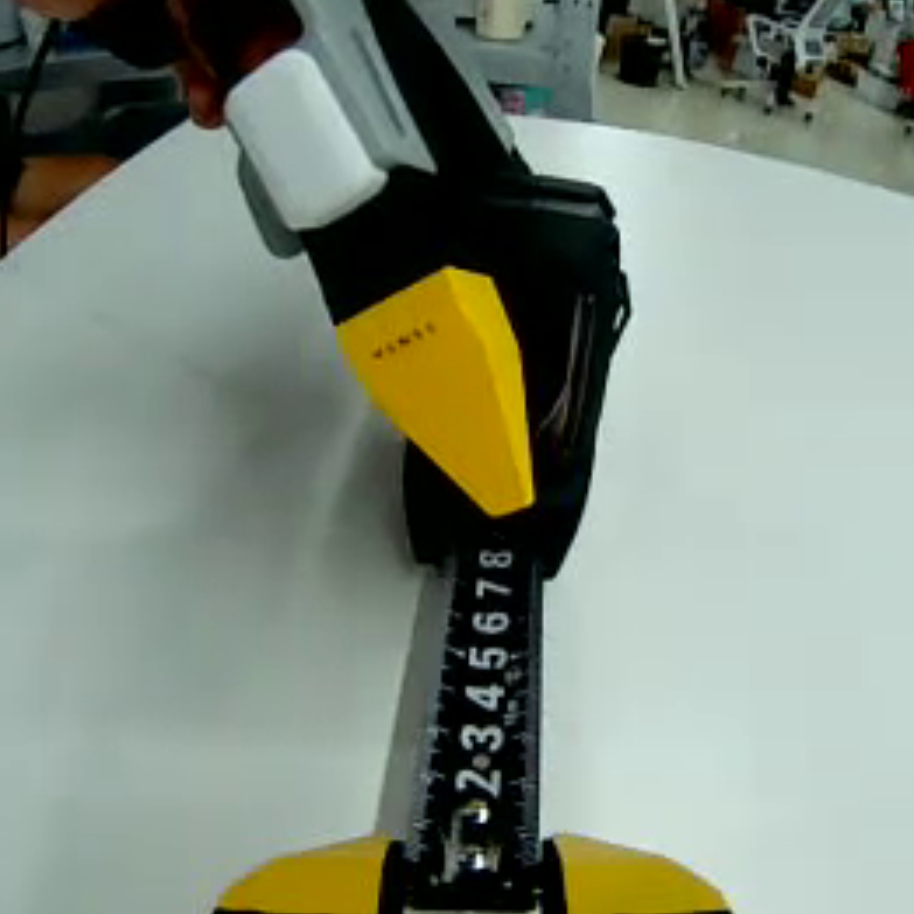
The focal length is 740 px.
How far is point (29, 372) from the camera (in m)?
0.247
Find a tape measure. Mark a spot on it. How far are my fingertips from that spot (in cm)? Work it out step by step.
Where the fingertips would meet: pixel (506, 833), depth ≈ 12.5 cm
Tape measure: pixel (474, 835), depth ≈ 12.0 cm
Ahead = object depth − fingertip depth = 12.0 − 12.5 = -0.5 cm
Right of the fingertips ≈ -0.6 cm
Down from the fingertips ≈ -0.2 cm
Total distance = √(ahead² + right² + down²) = √((-0.5)² + (-0.6)² + (-0.2)²) = 0.8 cm
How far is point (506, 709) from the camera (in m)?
0.141
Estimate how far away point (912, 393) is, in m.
0.281
